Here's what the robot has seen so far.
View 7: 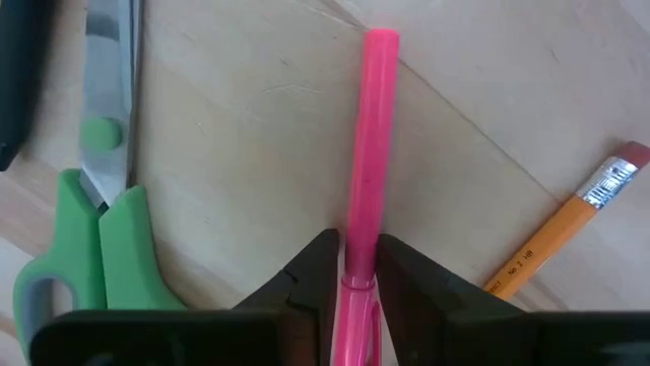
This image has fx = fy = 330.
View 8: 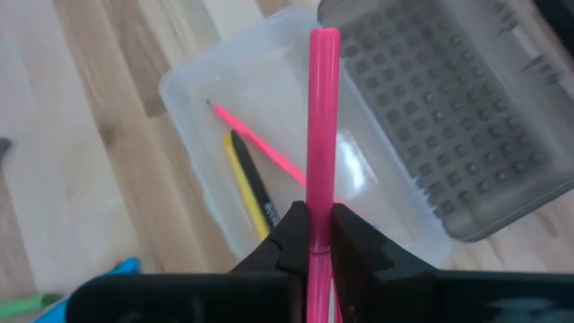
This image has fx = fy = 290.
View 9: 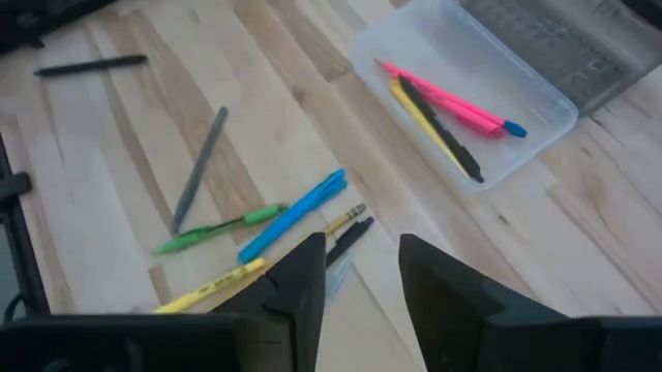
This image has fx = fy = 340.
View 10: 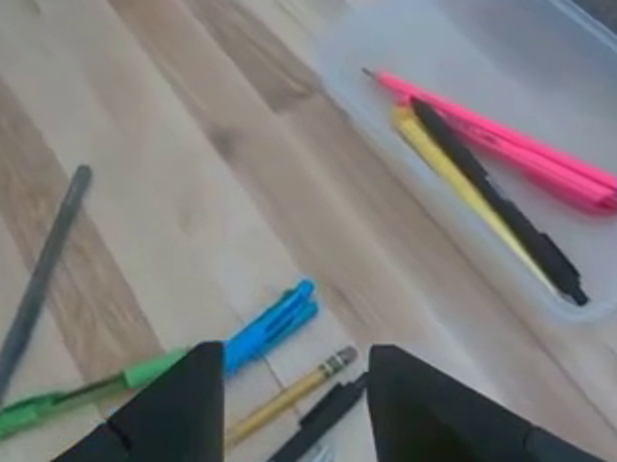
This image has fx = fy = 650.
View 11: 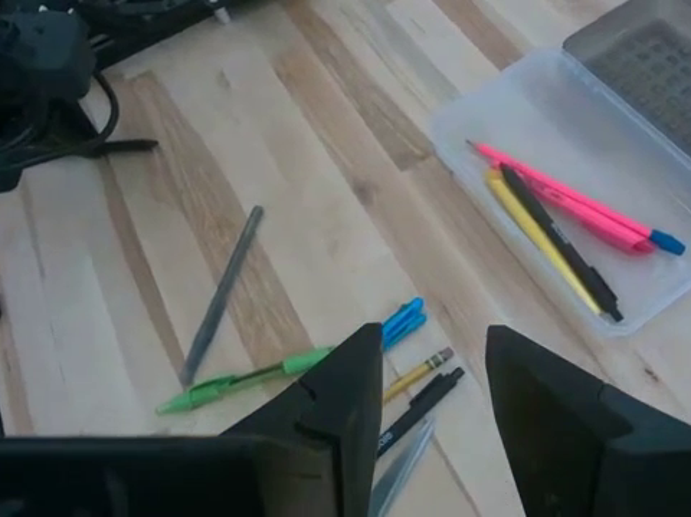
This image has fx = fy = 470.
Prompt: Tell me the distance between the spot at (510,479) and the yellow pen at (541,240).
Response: ~16.7cm

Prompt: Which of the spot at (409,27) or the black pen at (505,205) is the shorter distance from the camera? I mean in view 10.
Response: the black pen at (505,205)

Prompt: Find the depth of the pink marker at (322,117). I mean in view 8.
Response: ~9.1cm

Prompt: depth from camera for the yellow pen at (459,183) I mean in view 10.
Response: ~37.2cm

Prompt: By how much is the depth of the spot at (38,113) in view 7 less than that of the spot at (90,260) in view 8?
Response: 14.2cm

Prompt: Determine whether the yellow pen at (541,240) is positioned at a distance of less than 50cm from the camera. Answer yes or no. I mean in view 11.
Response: yes

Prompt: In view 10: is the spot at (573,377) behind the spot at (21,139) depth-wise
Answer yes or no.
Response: no

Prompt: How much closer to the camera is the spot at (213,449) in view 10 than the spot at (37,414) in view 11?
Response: 28.7cm

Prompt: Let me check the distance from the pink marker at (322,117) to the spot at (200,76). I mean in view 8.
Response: ~19.8cm

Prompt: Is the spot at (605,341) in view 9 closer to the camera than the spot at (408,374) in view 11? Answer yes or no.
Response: yes

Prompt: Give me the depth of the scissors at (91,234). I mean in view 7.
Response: ~10.1cm

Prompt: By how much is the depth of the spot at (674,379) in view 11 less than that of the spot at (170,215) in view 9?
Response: 6.0cm

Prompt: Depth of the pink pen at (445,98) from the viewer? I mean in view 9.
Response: ~36.3cm

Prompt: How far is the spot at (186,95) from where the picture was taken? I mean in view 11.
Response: ~47.9cm

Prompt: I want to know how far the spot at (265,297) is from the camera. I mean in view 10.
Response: ~36.0cm

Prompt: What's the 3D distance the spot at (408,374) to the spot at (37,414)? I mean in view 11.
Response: ~28.2cm

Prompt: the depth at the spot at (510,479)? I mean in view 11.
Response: ~29.0cm

